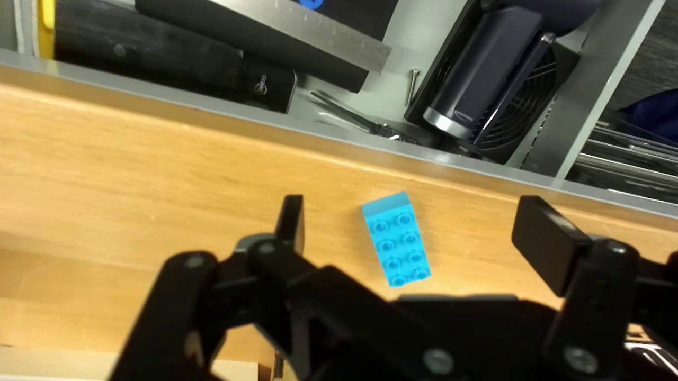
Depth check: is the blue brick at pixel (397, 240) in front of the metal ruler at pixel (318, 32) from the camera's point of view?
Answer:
Yes.
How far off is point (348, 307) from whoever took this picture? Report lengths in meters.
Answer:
0.082m.
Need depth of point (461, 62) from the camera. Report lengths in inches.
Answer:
13.6in.
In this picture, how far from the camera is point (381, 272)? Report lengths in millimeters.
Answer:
311mm.
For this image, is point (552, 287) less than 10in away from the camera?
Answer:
Yes.
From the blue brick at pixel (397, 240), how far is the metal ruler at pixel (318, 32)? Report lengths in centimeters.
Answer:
19.2cm.
